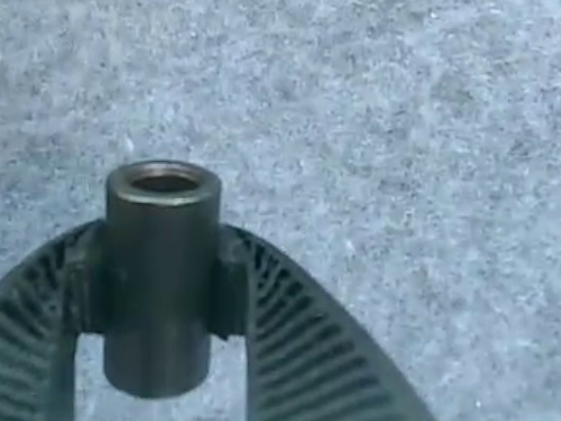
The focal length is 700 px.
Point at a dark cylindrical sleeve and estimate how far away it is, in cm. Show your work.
Position in the image: (161, 279)
Opposite edges: (149, 396), (166, 161)
Size in pixels = √((166 - 149)² + (396 - 161)²) = 236 px
True size ≈ 4.0 cm
Depth = focal length · true size / size in pixels = 700 · 4.0 / 236 = 11.9 cm
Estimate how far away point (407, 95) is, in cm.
18.2
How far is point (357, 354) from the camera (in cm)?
9.4
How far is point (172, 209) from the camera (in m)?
0.11
